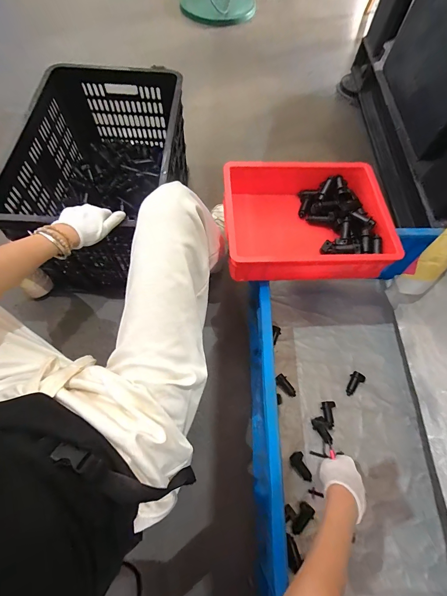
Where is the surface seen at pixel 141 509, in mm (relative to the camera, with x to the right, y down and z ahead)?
(-105, 272, 376)

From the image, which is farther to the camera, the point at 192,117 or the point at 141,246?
the point at 192,117

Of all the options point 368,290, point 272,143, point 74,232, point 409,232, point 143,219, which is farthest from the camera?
point 272,143

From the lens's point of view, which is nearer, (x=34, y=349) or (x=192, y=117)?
(x=34, y=349)

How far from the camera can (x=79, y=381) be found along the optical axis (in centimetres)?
42.1

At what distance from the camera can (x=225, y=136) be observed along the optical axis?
3.884ft

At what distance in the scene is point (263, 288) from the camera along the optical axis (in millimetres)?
636

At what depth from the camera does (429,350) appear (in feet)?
2.17

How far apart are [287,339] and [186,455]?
439 mm

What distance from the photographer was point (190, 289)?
46.0 cm

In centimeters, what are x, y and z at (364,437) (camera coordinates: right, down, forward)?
(33.1, 32.8, 68.8)

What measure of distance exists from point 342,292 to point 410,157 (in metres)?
0.51

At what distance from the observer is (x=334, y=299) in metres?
0.86

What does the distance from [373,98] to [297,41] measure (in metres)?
0.53

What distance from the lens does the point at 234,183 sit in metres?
0.68

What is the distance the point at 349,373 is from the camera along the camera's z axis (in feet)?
2.45

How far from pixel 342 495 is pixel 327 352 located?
1.304 feet

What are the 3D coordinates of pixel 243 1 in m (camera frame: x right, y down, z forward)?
(0.101, -1.501, 1.487)

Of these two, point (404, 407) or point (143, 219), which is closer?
point (143, 219)

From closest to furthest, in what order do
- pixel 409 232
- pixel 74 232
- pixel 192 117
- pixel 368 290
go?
pixel 74 232 → pixel 409 232 → pixel 368 290 → pixel 192 117

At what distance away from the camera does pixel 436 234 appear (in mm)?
693

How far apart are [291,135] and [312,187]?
70.5 centimetres

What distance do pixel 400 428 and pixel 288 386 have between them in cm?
27.5
